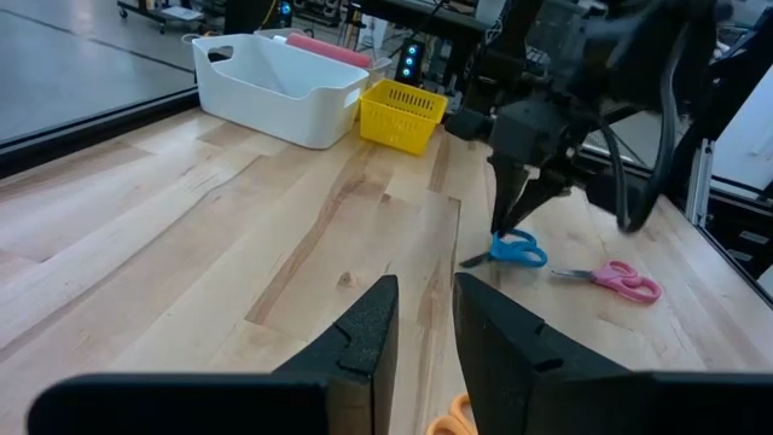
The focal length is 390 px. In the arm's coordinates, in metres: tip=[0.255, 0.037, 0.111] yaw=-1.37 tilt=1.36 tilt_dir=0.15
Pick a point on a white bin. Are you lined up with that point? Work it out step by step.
White bin: at (250, 94)
Where the gripper would land if lowered straight down: below the image
Gap right in the image ≈ -0.163 m
Gap up in the image ≈ 0.388 m
Image right, in the arm's axes = (cos(yaw), sin(yaw)) = (cos(-1.37), sin(-1.37)) = (0.199, -0.980)
Image up, in the arm's axes = (-sin(yaw), cos(yaw)) = (0.980, 0.199)
Move = gap right × image right + gap up × image up = -0.163 × (0.199, -0.980) + 0.388 × (0.980, 0.199) = (0.348, 0.237) m
Target = tip + move = (0.255, 0.037) + (0.348, 0.237) = (0.603, 0.274) m
Length of the move = √(0.348² + 0.237²) = 0.421 m
Lined up (within 0.02 m)? 0.421 ≥ 0.02, so no
